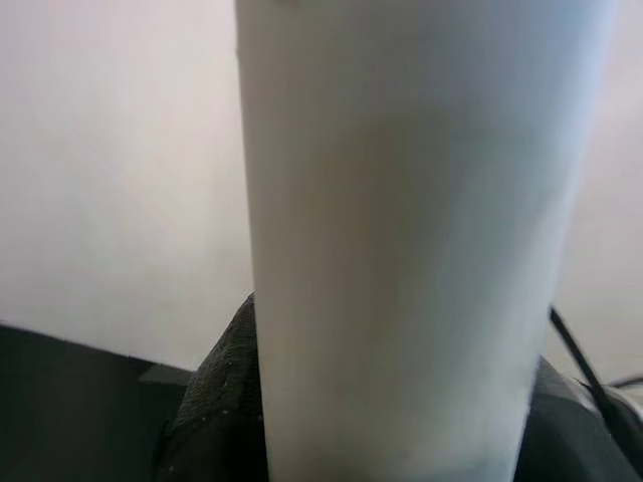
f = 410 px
the camera and the leg at (412,242) more than 0.03 m apart? Write 1 for yes and 0 for no.
1
Quick one: depth of the spot at pixel (365,220)? In metres, please. Roughly is fine.
0.06 m
How far does the spot at pixel (354,319) lie from the point of view of this shot? In metres, please. Roughly is fine.
0.06 m
How far does the spot at pixel (430,293) lie from the point of view of this shot? In metres, please. Roughly is fine.
0.06 m
Can you tell how far the spot at pixel (280,316) is from the camera? In metres, please. Roughly is fine.
0.07 m
